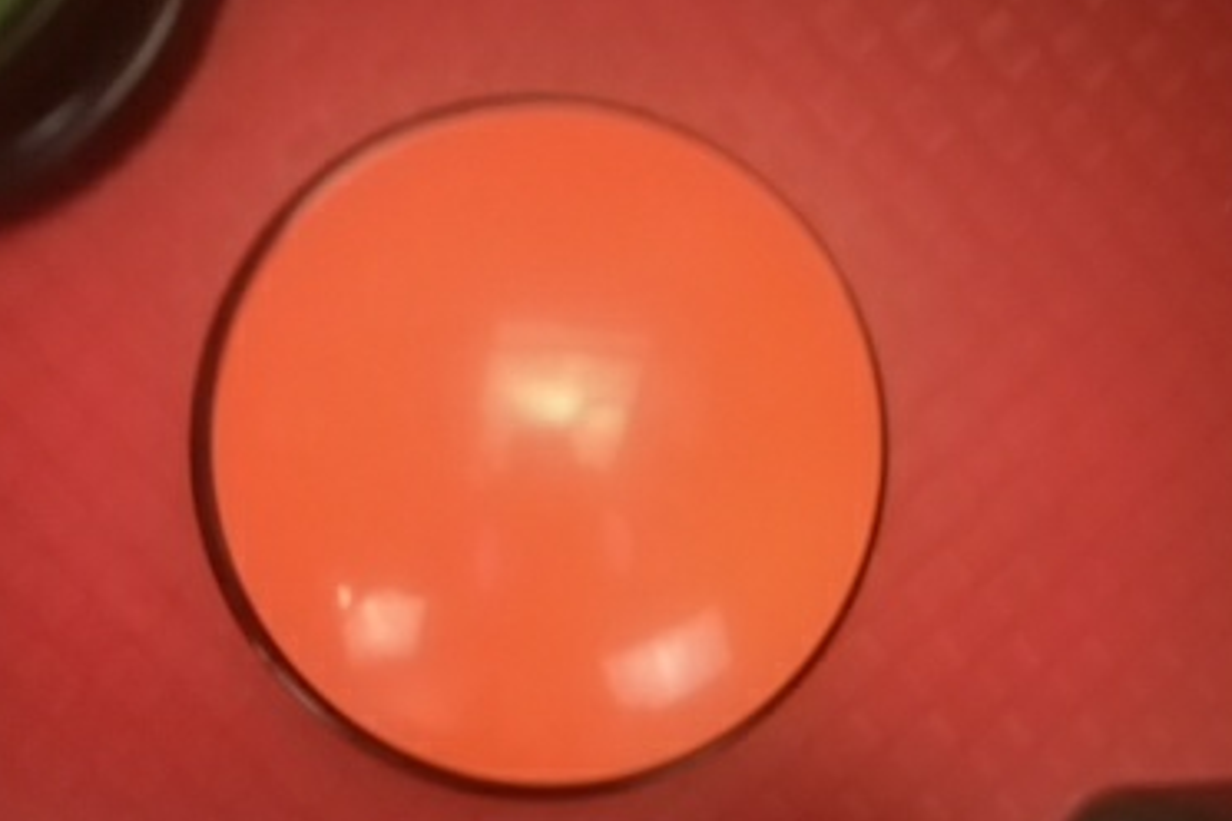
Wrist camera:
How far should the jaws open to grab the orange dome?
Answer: Approx. 7.4 centimeters.
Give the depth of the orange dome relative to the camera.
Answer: Approx. 11.8 centimeters.
